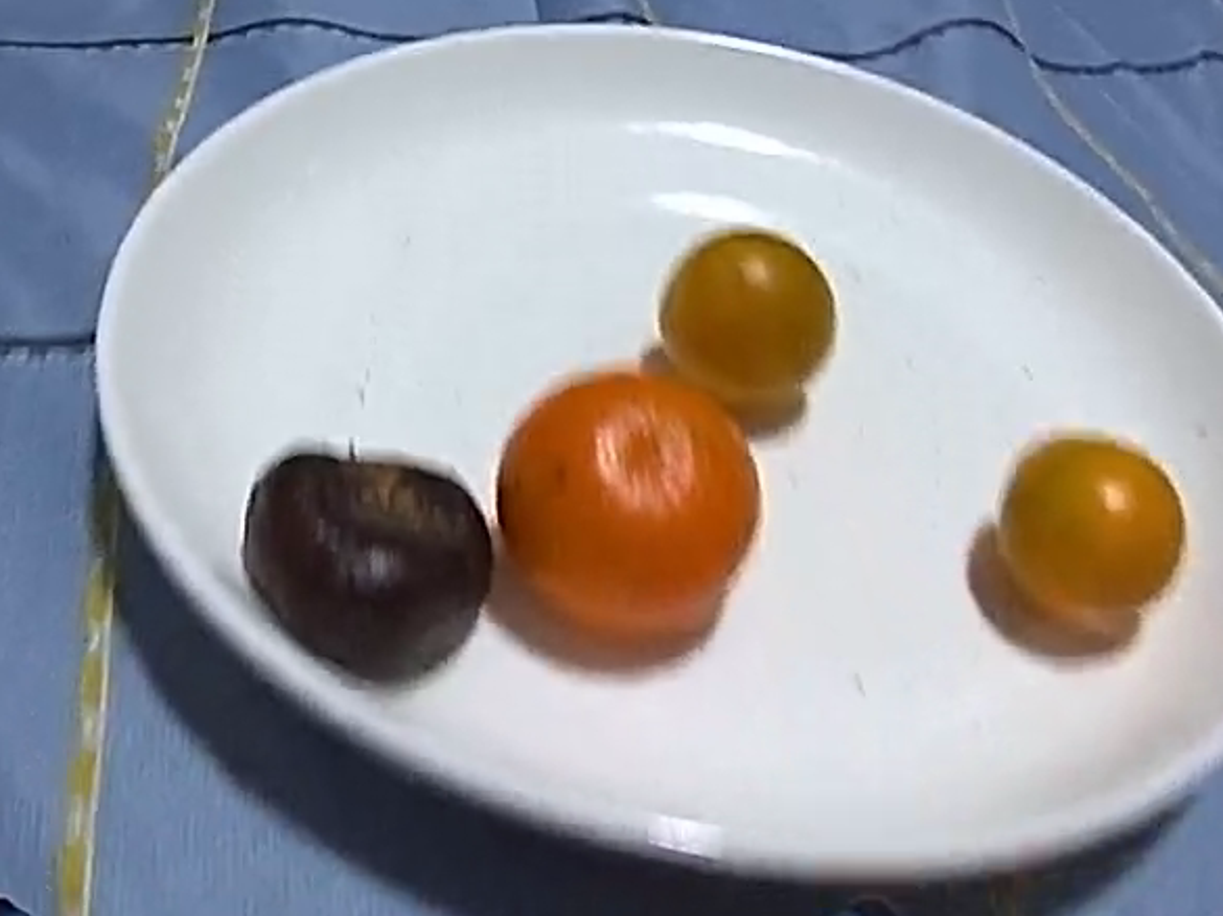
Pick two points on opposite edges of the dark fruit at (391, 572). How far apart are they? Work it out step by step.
Physical size ≈ 4.2 cm
Edge pixels: (240, 548), (490, 589)
Size in pixels = √((490 − 240)² + (589 − 548)²) = 253 px
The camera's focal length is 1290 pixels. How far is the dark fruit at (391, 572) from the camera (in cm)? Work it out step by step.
Depth = focal length × physical size ÷ size in pixels = 1290 × 4.2 ÷ 253 = 21.4 cm
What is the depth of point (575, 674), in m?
0.22
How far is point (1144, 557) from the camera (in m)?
0.21
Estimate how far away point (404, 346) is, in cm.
28.2
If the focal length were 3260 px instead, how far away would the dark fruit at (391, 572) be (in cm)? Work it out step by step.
Depth = focal length × physical size ÷ size in pixels = 3260 × 4.2 ÷ 253 = 54.1 cm
